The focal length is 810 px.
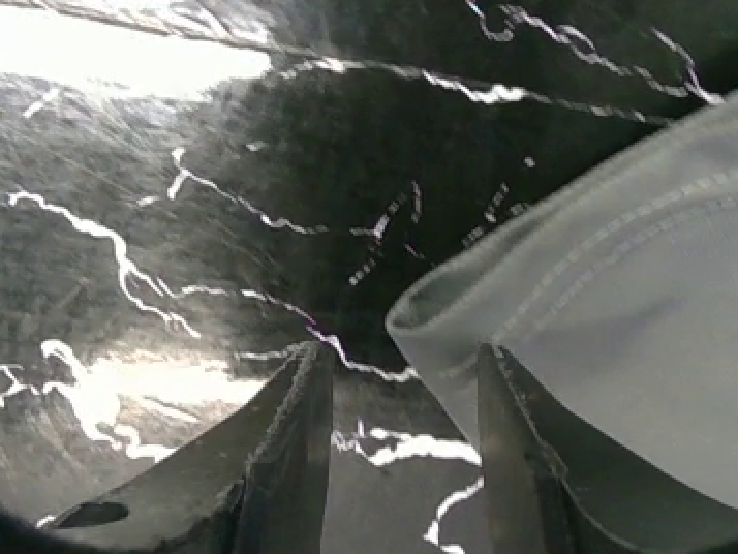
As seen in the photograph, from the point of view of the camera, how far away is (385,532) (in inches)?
7.15

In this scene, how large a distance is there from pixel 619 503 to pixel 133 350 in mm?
113

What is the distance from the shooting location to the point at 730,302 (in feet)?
0.534

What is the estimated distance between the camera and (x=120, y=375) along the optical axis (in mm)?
167

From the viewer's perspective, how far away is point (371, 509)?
0.179m

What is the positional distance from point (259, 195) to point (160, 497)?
82 mm

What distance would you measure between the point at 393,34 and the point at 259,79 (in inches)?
1.03

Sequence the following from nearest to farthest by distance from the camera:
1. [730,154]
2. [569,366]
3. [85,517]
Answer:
[85,517]
[730,154]
[569,366]

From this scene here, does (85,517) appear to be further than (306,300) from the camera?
No

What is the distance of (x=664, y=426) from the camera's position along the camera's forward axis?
174 millimetres

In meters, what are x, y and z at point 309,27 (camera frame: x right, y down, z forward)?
(-0.011, -0.045, 0.147)

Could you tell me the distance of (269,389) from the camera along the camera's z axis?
124 mm

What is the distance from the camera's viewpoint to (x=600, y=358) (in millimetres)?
168

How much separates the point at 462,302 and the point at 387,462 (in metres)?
0.041

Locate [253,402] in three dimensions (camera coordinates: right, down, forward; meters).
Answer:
(-0.016, 0.018, 0.116)

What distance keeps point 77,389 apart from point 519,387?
9.5 centimetres

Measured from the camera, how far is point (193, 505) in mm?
81

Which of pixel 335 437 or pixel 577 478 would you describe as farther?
pixel 335 437

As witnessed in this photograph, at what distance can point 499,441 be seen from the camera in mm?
112

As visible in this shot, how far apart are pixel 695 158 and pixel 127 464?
13.0 centimetres

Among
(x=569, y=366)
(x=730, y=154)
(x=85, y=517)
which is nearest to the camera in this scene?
(x=85, y=517)

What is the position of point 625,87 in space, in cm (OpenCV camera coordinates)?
(5.0, -3.7, 15.3)

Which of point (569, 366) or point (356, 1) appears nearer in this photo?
point (356, 1)
